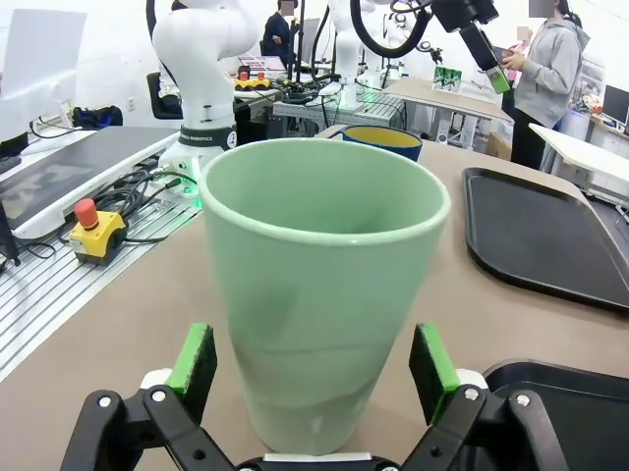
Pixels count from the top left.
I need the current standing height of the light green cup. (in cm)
15.9 centimeters
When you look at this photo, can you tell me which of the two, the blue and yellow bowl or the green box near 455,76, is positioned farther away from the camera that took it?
the green box
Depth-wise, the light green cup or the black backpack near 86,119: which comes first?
the light green cup
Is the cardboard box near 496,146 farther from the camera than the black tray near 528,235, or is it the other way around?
the cardboard box
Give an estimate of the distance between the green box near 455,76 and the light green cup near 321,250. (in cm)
199.5 centimeters
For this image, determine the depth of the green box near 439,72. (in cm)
172.5 centimeters
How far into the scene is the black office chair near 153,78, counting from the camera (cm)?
214.3 centimeters
